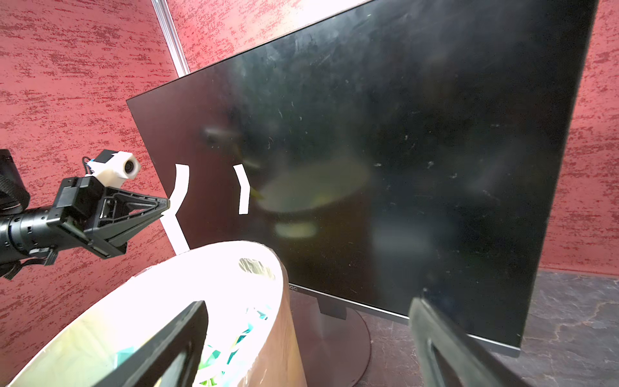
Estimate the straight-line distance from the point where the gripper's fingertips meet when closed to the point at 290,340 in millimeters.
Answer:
170

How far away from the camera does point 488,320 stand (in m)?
0.246

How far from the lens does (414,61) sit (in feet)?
0.620

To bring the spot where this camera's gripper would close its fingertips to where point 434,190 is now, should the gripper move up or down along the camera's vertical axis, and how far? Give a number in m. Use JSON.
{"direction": "up", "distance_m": 0.050}

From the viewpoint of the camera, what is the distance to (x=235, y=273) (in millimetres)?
365

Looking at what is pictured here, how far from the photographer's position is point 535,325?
1.328 feet

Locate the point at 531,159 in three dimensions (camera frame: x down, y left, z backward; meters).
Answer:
(-0.023, -0.184, -0.176)

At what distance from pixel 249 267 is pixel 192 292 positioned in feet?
0.354

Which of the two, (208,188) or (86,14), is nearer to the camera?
(208,188)

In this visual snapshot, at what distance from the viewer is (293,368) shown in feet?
0.770

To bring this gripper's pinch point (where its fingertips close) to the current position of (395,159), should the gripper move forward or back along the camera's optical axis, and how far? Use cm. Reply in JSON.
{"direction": "forward", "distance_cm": 13.2}

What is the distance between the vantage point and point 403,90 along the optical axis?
0.201 metres

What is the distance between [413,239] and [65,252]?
0.847 meters

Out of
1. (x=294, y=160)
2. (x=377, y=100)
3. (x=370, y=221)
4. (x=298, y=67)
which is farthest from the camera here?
(x=294, y=160)

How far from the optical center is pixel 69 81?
0.597m

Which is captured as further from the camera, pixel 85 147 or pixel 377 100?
pixel 85 147

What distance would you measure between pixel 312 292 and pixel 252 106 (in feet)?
0.971

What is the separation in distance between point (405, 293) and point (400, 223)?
0.327 ft

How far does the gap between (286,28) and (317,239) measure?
1.923 feet

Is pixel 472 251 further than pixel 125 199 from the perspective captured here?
No

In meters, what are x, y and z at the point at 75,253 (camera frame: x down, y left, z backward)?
(0.164, 0.636, -0.598)

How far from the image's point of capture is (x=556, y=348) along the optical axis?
14.43 inches

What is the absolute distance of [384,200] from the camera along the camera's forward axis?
0.822 feet

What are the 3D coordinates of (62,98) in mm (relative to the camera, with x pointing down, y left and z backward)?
(-231, 660, -585)

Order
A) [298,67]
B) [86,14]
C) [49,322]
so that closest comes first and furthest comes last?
1. [298,67]
2. [49,322]
3. [86,14]

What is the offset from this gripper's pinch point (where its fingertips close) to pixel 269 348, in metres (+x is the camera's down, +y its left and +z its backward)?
(0.073, 0.031, -0.086)

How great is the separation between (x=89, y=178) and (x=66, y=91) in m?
0.547
